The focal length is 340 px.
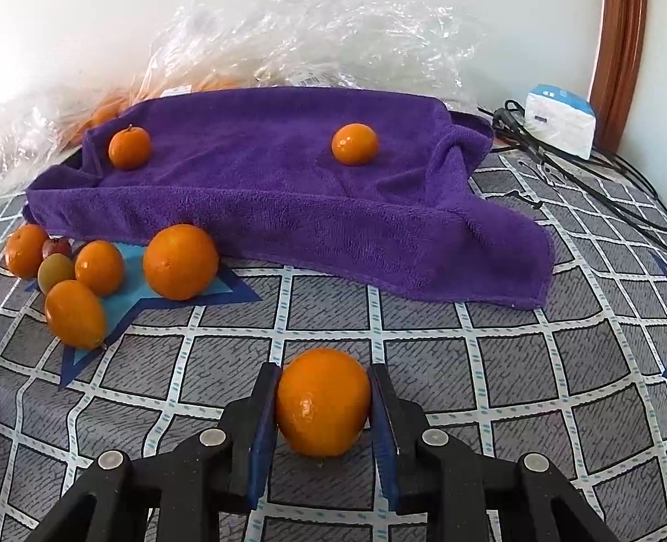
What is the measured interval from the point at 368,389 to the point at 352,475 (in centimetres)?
3.4

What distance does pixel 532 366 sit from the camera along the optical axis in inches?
5.07

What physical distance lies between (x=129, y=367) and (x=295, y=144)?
0.209 m

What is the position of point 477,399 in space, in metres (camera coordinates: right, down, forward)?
(0.059, 0.051, 0.122)

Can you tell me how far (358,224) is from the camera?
154 mm

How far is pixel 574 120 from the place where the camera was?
0.926 feet

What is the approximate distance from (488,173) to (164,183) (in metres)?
0.252

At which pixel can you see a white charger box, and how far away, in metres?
[561,123], 0.295 metres

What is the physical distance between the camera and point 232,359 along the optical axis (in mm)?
137

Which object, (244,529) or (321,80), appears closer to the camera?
(244,529)

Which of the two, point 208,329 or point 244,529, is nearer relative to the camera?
point 244,529

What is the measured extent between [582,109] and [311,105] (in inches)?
11.97

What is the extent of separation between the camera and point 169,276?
14.6cm

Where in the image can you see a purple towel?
(273,186)

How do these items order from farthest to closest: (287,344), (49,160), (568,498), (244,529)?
(49,160) > (287,344) > (244,529) > (568,498)

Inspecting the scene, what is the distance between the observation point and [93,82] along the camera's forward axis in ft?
1.315

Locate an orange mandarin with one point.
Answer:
[322,401]

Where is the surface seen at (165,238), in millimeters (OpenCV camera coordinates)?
(-82, -17, 151)

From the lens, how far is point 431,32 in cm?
29.7

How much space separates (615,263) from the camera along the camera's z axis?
6.86 inches
